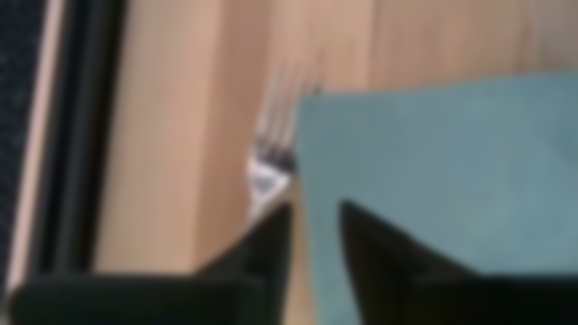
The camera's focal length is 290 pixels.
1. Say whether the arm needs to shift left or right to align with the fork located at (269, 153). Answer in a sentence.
To grasp the fork located at (269, 153), the jaws have to slide left.
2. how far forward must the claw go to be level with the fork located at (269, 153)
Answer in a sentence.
Along the gripper's pointing direction, the fork located at (269, 153) lies ahead of the fingertips by 5.6 cm.
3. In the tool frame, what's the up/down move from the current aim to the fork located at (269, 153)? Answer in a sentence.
In the wrist view, the vertical jog that puts the tool tip in line with the fork located at (269, 153) is 0.7 cm up.
